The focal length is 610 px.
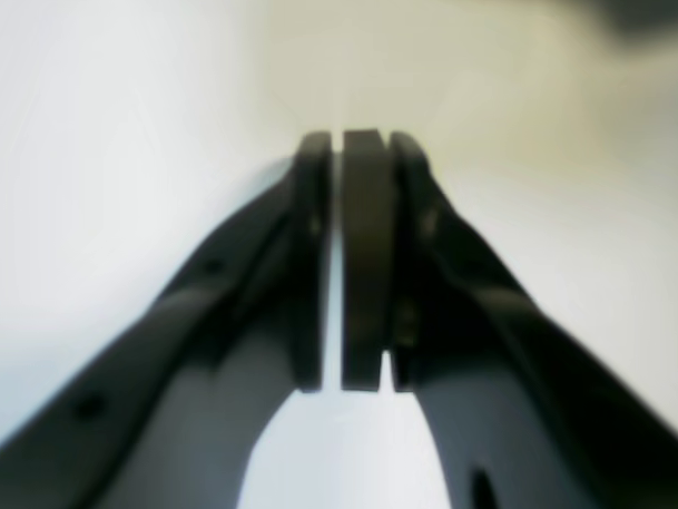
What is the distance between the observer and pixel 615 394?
6.2cm

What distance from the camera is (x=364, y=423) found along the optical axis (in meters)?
0.122

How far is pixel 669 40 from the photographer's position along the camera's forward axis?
4.06 inches

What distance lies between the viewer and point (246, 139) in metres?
0.119

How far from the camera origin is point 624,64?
10.5cm

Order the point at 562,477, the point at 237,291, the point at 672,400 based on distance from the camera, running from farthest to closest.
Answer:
1. the point at 672,400
2. the point at 237,291
3. the point at 562,477

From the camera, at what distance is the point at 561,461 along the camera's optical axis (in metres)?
0.057

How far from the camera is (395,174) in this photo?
0.314 feet

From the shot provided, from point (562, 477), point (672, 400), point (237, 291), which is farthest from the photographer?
point (672, 400)

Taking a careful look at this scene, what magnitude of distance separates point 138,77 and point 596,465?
0.350ft

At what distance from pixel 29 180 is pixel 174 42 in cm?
4.3

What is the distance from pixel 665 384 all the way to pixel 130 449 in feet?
0.314

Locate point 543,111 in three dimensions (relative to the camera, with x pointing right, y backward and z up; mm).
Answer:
(38, -109, 26)

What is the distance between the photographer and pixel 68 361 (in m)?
0.132

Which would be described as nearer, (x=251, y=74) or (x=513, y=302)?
(x=513, y=302)

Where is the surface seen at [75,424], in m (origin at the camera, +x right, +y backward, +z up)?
(-0.025, -0.060, -0.016)

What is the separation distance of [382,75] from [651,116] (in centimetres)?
4.9

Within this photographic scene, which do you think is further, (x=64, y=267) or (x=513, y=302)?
(x=64, y=267)

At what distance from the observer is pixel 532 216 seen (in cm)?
11.1

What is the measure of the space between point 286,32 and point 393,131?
1.19 inches

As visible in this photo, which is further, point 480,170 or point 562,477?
point 480,170

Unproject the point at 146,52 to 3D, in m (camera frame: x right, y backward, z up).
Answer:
(-0.039, -0.120, 0.041)
